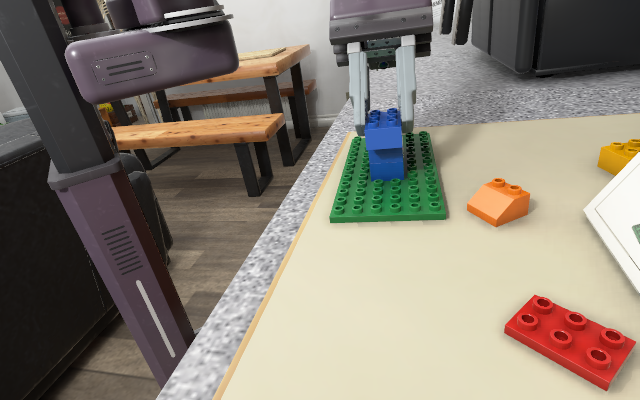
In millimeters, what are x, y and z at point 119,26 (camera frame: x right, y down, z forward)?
(-421, -365, 800)

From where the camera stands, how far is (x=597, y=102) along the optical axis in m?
0.53

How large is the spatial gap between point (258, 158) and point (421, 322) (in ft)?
8.26

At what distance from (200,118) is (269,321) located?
157.41 inches

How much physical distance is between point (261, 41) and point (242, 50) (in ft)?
0.69

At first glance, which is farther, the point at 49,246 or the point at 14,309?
the point at 49,246

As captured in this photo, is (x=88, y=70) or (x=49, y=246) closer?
(x=88, y=70)

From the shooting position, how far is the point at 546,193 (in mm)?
320

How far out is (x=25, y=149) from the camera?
1.05 m

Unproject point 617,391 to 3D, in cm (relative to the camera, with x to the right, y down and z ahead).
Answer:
(13.2, 8.5, 16.9)

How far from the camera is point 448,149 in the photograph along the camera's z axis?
431 millimetres

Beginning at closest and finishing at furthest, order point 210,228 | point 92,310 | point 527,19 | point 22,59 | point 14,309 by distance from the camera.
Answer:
point 22,59 → point 527,19 → point 14,309 → point 92,310 → point 210,228

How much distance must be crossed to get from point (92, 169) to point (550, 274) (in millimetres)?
640

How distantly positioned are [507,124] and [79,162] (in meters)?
0.64

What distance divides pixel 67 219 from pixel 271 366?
128.4 centimetres

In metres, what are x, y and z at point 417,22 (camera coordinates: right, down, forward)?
(0.088, -0.160, 0.343)

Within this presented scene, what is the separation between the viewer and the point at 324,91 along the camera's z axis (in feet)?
11.46

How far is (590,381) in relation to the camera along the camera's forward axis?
174 mm

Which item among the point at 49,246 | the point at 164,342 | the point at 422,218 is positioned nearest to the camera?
the point at 422,218

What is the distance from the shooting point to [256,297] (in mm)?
277

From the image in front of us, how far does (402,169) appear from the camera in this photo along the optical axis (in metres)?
0.36

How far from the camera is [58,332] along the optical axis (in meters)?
1.27
